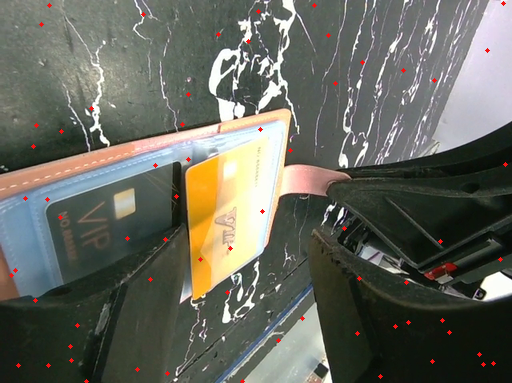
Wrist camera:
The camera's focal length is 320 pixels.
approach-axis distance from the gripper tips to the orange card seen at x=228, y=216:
18 mm
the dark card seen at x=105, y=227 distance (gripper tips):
62 mm
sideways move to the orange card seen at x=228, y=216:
10 mm to the left
